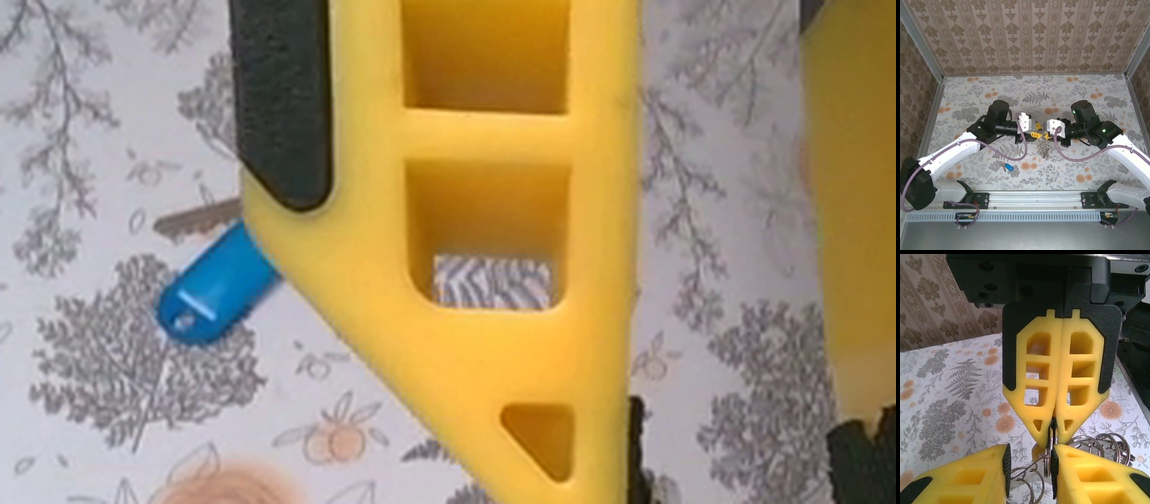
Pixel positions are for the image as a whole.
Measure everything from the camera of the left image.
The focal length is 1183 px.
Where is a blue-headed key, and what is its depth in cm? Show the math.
Location: (222, 288)
Edge pixels: (190, 265), (244, 319)
Apparent span = sqrt((244 - 190)**2 + (319 - 265)**2) = 76 px
True span ~ 2.2 cm
Distance = focal length * true span / apparent span = 1183 * 2.2 / 76 = 34.2 cm
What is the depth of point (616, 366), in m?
0.081
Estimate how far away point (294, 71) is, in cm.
7.6
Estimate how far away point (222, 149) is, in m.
0.375
